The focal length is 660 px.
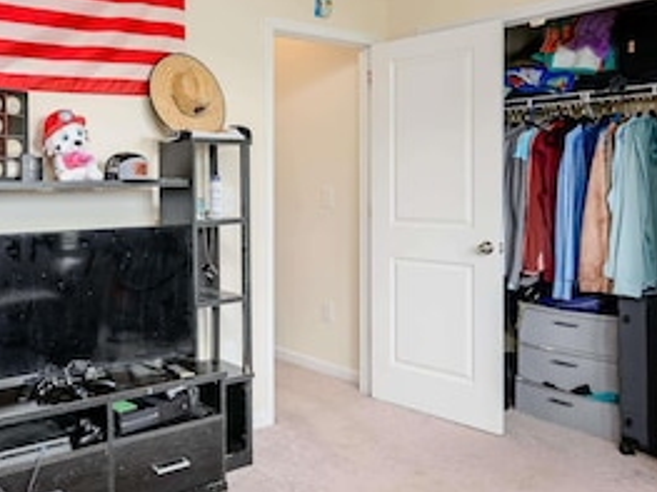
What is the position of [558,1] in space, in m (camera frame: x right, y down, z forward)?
(1.07, -1.20, 3.42)

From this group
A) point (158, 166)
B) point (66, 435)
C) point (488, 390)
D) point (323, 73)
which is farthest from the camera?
point (323, 73)

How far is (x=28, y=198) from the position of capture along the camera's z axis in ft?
8.51

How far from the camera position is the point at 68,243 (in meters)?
2.45

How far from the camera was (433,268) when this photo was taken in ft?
12.7

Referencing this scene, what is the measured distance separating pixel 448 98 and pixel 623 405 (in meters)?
1.74

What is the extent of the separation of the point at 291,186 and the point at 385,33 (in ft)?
3.96

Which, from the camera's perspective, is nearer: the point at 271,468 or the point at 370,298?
the point at 271,468

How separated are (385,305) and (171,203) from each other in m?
1.58

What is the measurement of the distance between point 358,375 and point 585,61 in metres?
2.24

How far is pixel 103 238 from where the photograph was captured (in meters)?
2.56

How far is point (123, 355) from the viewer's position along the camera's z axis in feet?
8.72

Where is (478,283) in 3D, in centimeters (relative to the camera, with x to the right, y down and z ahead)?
(73, 18, 372)

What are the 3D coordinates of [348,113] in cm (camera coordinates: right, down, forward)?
(9, -86, 428)

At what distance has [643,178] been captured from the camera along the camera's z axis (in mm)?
3615

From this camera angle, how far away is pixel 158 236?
275 centimetres

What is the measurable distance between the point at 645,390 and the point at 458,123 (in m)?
1.55

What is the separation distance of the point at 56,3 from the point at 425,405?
2871 millimetres

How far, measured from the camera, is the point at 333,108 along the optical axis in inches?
171

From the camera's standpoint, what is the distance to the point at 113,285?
261cm

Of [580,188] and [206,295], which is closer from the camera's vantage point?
[206,295]

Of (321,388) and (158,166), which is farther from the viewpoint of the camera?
(321,388)

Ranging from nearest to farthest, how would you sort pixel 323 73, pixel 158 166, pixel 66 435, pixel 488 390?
pixel 66 435 < pixel 158 166 < pixel 488 390 < pixel 323 73
